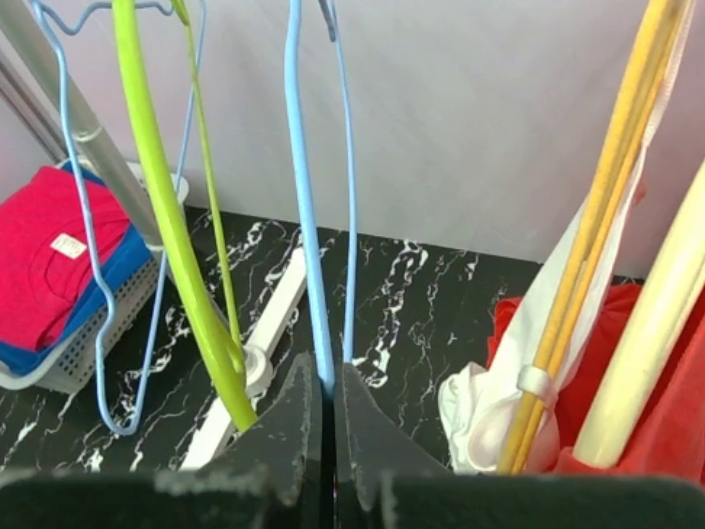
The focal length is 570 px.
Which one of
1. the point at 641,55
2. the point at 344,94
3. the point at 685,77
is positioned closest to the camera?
the point at 641,55

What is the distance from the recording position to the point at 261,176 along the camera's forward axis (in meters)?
0.77

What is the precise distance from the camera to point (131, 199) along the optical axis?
44.0 centimetres

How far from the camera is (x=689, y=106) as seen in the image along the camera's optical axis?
1.596 feet

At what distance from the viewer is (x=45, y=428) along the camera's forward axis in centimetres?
70.0

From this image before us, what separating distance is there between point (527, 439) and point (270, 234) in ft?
2.21

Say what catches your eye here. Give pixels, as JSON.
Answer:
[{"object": "blue hanger", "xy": [311, 238]}]

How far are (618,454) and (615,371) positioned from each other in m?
0.02

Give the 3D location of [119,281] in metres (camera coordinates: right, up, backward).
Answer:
(-0.286, -0.022, -0.687)

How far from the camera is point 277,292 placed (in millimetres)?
737

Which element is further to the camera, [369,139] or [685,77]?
[369,139]

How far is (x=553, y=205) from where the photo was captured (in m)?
0.63

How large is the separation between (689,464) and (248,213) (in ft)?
2.17

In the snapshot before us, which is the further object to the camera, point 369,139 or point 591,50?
point 369,139

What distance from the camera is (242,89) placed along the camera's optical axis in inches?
25.83

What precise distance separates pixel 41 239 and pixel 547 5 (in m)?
0.65

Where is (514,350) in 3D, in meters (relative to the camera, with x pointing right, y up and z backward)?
(0.145, -0.077, -0.511)

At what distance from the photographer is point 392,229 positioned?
76.9 centimetres
